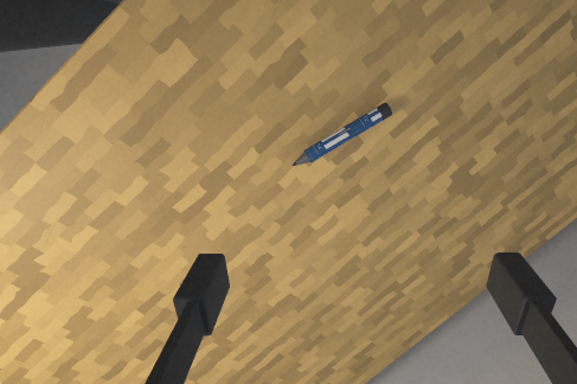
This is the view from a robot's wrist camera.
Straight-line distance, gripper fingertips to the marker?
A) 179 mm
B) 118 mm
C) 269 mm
C)
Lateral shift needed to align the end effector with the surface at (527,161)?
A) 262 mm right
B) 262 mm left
A)
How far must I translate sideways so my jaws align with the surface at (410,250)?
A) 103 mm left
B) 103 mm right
B)
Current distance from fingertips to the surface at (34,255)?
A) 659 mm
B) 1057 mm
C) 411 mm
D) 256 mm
C)
